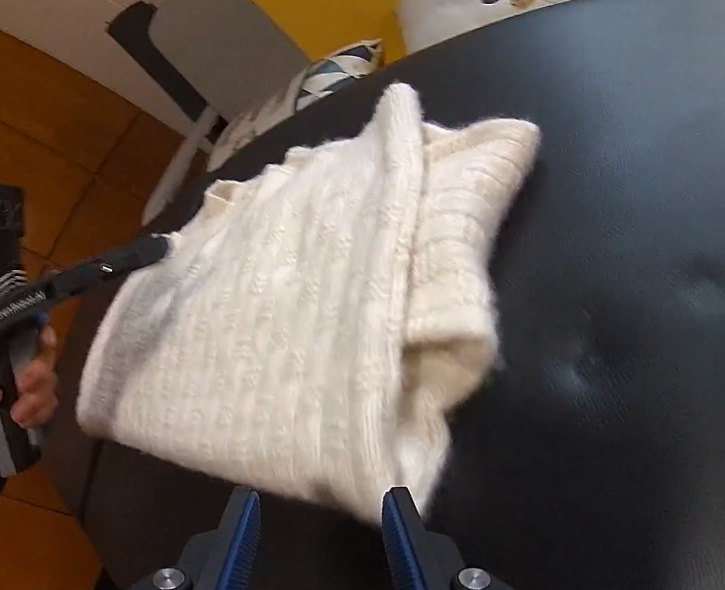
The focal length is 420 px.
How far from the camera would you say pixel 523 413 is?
151mm

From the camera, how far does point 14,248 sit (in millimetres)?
245

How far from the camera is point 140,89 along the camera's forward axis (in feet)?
4.432

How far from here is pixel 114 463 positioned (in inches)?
14.26

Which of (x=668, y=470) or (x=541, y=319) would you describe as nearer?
(x=668, y=470)

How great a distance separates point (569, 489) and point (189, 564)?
0.406 feet

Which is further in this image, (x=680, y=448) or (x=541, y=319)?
(x=541, y=319)

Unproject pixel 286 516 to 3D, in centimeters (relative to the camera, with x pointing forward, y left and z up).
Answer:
(19.3, 3.8, -11.3)

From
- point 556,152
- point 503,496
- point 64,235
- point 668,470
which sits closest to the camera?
point 668,470

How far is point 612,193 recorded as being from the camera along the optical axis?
17.5cm

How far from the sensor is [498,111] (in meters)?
0.258

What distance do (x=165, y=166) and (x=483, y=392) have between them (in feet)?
5.424

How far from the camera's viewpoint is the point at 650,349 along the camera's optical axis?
0.432ft

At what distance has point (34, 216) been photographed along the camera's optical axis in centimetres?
107.5

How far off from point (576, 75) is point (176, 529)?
421mm

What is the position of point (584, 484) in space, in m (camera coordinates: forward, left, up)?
(0.122, -0.080, -0.061)

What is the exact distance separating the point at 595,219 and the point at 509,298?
0.191 feet

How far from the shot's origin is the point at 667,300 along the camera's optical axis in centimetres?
13.6

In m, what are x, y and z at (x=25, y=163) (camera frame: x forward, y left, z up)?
(1.054, 1.102, 0.521)

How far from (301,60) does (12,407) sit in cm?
91.6

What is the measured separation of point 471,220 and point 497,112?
0.124 meters

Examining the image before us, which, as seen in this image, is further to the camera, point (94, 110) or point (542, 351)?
point (94, 110)

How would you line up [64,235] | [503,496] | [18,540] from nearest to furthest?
[503,496] → [18,540] → [64,235]
